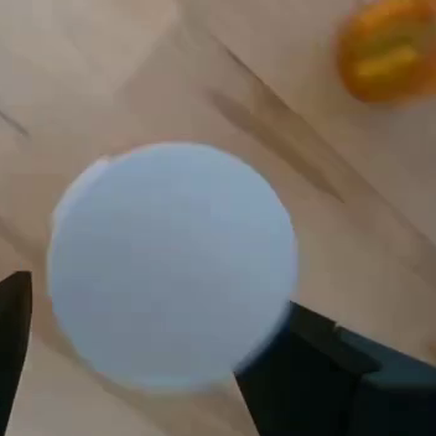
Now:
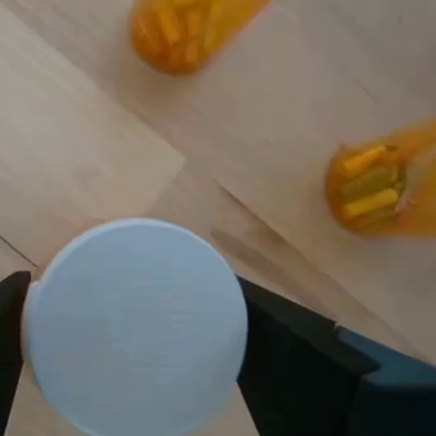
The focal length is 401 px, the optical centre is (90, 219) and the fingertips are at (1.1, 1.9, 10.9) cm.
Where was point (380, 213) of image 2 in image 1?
[394, 73]
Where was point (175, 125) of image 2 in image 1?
out of view
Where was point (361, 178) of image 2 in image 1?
[377, 34]
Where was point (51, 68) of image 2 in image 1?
out of view
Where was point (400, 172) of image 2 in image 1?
[420, 25]
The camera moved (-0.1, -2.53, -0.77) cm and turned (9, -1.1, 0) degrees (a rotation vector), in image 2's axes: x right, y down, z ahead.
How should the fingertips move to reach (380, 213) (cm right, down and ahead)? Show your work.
Same point in image 1: (394, 73)
Lens distortion: small
With the camera's turn undone = (394, 73) rotated by (-9, 1.1, 0) degrees = (393, 139)
Parallax in y = 139 - 213 = -74 px
Pixels from centre = 139 - 219 = -80 px
Depth = (focal length * move down - pixels from centre * move ahead) / parallax = (401 * (-2.53) - (-80) * (-0.77)) / (-74) = (-1014.53 - 61.6) / (-74) = -1076.13 / (-74) = 14.5 cm
Right of the camera = (x - centre x) * depth / focal length = (380 - 90) * 14.5 / 401 = 10.5 cm
Down from the camera = (y - centre y) * depth / focal length = (213 - 219) * 14.5 / 401 = -0.2 cm
From the fingertips = (right, down, depth) - fingertips = (10.5, -0.2, 14.5) - (1.1, 1.9, 10.9) = (9.4, -2.1, 3.6) cm
Between the fingers? no
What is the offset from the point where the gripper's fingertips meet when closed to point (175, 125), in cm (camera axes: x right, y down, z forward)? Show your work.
Same point in image 1: out of view, so can't triangulate
Depth by eye ≈ 15.2 cm
Right of the camera = (x - centre x) * depth / focal length = (175 - 90) * 15.2 / 401 = 3.2 cm
Down from the camera = (y - centre y) * depth / focal length = (125 - 219) * 15.2 / 401 = -3.6 cm
From the fingertips = (right, down, depth) - fingertips = (3.2, -3.6, 15.2) - (1.1, 1.9, 10.9) = (2.1, -5.5, 4.3) cm
Between the fingers? no
